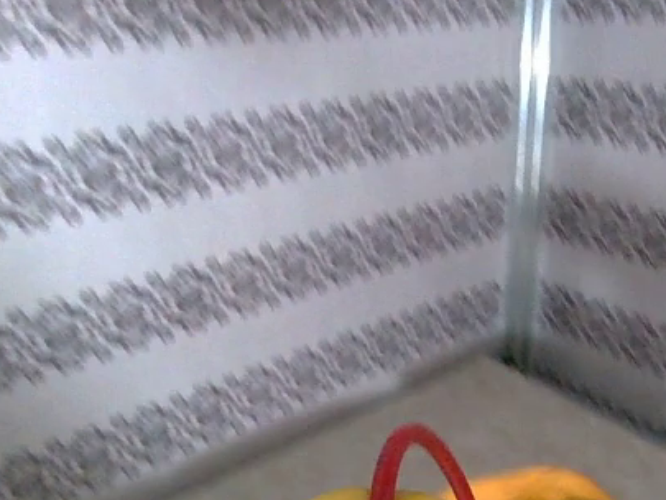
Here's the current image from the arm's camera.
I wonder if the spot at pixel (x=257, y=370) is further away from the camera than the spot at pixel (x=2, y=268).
Yes.
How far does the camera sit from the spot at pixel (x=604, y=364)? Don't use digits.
Eighty-two centimetres.
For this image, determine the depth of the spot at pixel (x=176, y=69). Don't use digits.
Fifty-eight centimetres.
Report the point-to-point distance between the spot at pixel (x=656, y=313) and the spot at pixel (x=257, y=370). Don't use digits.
Forty-seven centimetres.
